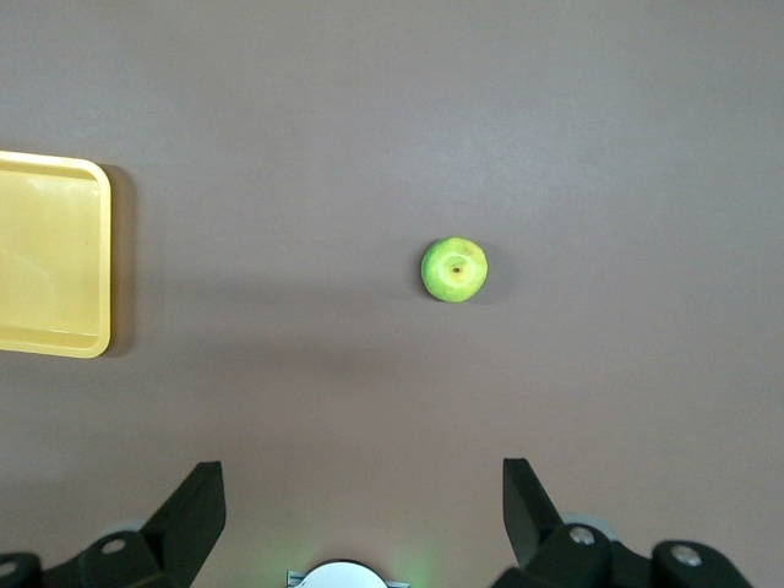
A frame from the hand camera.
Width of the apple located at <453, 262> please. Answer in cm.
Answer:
7.8
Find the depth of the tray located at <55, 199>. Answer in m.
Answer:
0.627
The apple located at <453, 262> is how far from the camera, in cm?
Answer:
57.1
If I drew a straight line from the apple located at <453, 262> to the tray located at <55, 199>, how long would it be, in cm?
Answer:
53.5
